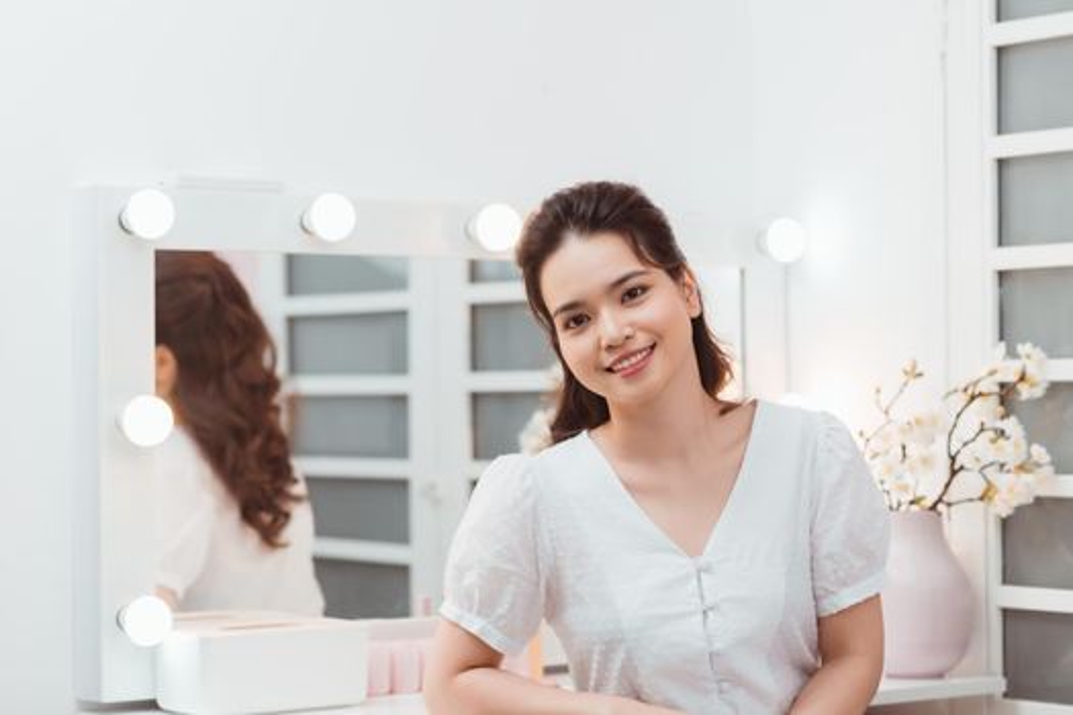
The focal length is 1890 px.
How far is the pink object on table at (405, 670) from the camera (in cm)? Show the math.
Edges: (406, 640), (406, 694)
Actual size ≈ 7.6 cm
Size in the image = 694 - 640 = 54 px
Depth = focal length * actual size / size in the image = 1890 * 7.6 / 54 = 266.0 cm
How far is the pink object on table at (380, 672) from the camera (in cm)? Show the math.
Edges: (379, 641), (379, 696)
Actual size ≈ 7.6 cm
Size in the image = 696 - 641 = 55 px
Depth = focal length * actual size / size in the image = 1890 * 7.6 / 55 = 261.2 cm
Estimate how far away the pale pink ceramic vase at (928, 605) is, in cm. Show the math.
Edges: (927, 510), (926, 678)
Actual size ≈ 24.0 cm
Size in the image = sqrt((927 - 926)^2 + (678 - 510)^2) = 168 px
Depth = focal length * actual size / size in the image = 1890 * 24.0 / 168 = 270.0 cm
